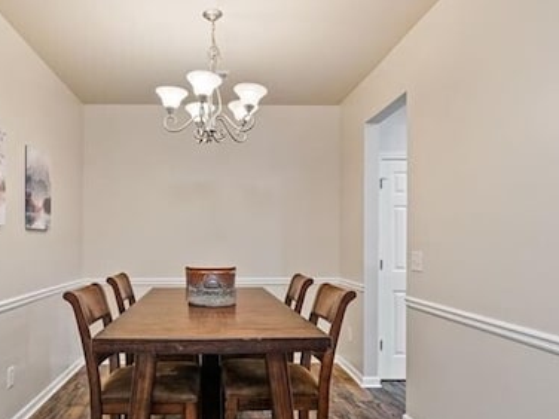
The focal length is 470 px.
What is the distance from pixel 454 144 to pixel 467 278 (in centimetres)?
68

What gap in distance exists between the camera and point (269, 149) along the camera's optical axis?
462 centimetres

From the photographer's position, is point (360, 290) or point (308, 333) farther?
point (360, 290)

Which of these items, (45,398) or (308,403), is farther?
(45,398)

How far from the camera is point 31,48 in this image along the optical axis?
3.04m

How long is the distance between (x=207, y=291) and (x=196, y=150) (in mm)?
2382

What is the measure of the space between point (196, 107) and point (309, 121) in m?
2.10

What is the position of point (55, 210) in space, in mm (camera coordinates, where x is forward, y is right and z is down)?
(3550, -1769, 2)

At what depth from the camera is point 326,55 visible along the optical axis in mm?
3446

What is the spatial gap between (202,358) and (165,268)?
1854 millimetres

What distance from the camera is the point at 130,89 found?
13.1 ft

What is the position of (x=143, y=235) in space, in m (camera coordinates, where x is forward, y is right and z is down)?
(4.39, -1.30, 0.25)

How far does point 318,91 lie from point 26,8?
244 cm

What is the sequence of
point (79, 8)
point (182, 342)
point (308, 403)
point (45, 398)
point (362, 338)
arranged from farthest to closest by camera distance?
point (362, 338)
point (45, 398)
point (79, 8)
point (308, 403)
point (182, 342)

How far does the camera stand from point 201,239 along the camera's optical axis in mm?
4464

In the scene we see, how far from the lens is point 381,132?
13.4 feet

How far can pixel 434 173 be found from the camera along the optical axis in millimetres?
2778

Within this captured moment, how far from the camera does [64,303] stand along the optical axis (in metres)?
3.79

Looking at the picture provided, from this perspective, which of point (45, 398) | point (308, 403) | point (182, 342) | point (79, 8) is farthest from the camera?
point (45, 398)

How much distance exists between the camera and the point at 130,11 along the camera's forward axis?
262cm

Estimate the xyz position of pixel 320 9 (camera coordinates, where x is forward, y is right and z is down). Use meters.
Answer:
(2.75, 0.21, -1.09)

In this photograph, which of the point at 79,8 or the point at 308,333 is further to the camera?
the point at 79,8

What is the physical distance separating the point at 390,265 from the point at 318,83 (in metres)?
1.61
